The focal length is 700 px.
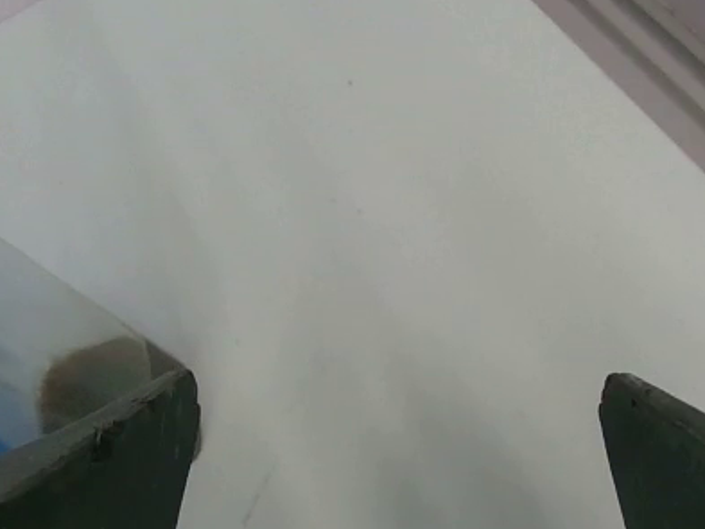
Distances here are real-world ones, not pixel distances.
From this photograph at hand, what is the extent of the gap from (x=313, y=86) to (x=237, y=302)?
135 millimetres

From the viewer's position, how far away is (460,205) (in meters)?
0.343

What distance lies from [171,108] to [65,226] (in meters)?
0.092

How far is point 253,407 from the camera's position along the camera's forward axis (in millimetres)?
322

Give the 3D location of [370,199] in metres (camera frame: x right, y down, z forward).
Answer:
(0.010, -0.032, 0.358)

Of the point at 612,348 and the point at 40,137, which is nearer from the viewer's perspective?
the point at 612,348

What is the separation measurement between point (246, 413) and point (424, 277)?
10.3 cm

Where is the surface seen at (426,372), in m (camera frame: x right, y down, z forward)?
(0.033, 0.048, 0.307)

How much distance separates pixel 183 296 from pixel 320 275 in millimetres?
72

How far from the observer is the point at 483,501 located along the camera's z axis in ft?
0.900

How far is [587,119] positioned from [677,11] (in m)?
0.107

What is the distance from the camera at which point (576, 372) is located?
289 mm

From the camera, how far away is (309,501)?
0.294 meters

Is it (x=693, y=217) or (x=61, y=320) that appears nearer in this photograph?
(x=61, y=320)

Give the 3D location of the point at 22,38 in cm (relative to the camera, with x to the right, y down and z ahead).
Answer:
(-22.1, -15.2, 49.7)

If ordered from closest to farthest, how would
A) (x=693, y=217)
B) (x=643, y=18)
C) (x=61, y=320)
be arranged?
1. (x=61, y=320)
2. (x=693, y=217)
3. (x=643, y=18)

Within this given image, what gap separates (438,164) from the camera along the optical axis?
1.176 ft

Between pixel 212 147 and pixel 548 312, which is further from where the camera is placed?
pixel 212 147

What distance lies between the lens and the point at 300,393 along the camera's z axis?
0.319 m

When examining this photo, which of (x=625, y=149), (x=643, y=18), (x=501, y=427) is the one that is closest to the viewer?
(x=501, y=427)

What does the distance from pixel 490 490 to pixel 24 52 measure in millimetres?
417

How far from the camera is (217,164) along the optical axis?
0.397 meters

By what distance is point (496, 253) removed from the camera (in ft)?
1.068
